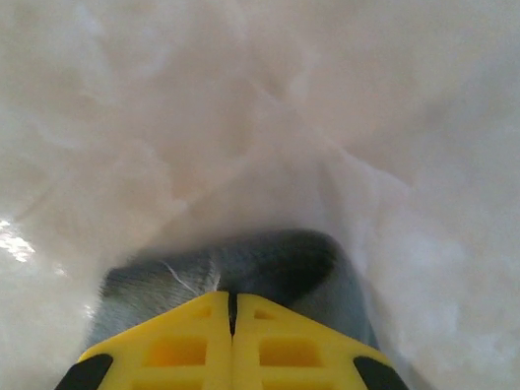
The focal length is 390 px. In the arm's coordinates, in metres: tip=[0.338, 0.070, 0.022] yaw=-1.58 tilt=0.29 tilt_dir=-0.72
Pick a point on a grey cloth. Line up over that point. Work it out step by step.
Grey cloth: at (266, 264)
Where the gripper would land: (228, 299)
Error right in the picture ~ 0.010 m
Error up in the picture ~ 0.009 m
Picture right, in the arm's axes = (cos(yaw), sin(yaw)) = (cos(-1.58), sin(-1.58)) = (-0.009, -1.000)
Picture up, in the arm's axes = (-sin(yaw), cos(yaw)) = (1.000, -0.009)
Move = error right * picture right + error up * picture up = 0.010 * (-0.009, -1.000) + 0.009 * (1.000, -0.009) = (0.009, -0.010) m
Target = tip + move = (0.338, 0.070) + (0.009, -0.010) = (0.347, 0.060) m
Length of the move = sqrt(0.009**2 + (-0.010)**2) = 0.013 m
Lined up to begin with (within 0.02 m)? 0.013 < 0.02, so yes
